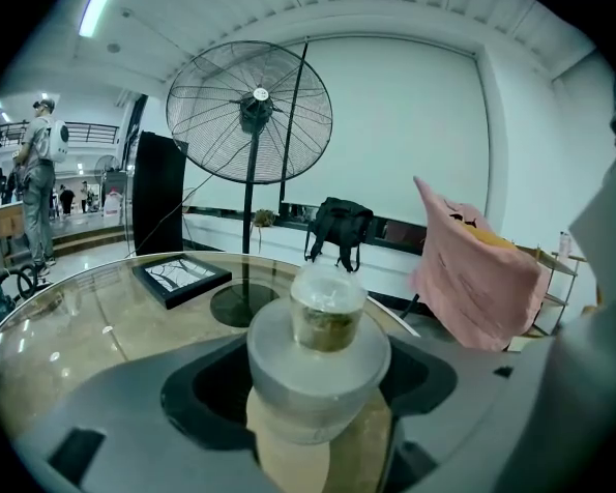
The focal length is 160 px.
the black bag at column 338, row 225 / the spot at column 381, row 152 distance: 742 millimetres
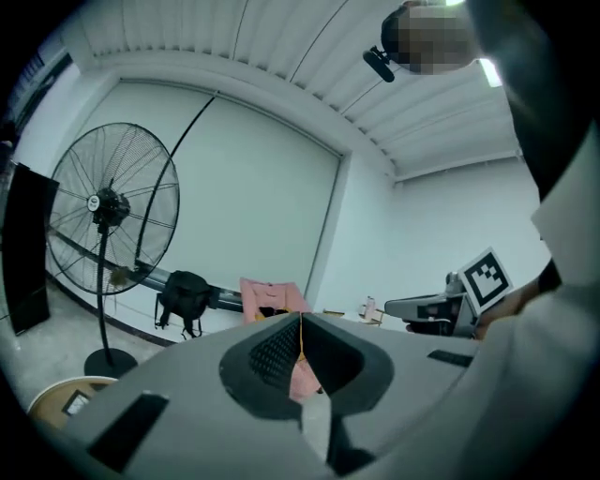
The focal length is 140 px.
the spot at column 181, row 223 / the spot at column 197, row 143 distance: 862 millimetres
